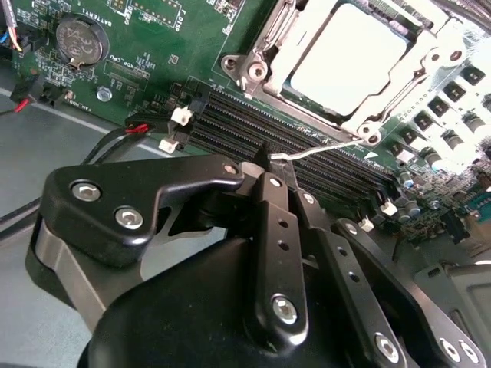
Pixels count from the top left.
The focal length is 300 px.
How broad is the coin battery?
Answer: I'd estimate 0.023m.
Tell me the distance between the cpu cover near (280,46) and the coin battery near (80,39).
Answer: Best guess: 0.090m.
